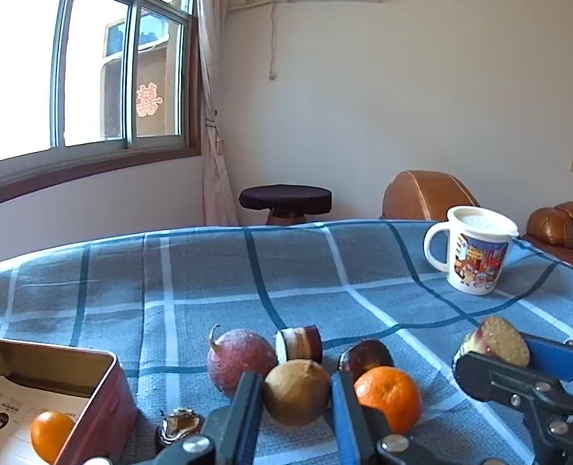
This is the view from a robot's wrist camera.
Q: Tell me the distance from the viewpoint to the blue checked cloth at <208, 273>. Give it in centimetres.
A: 37.5 cm
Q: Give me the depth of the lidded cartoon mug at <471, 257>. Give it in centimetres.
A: 37.1 cm
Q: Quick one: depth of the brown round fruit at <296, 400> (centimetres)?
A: 10.3 cm
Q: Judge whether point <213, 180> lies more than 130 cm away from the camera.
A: Yes
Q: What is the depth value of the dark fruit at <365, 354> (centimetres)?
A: 22.0 cm
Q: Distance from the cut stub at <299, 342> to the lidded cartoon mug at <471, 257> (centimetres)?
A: 26.5 cm
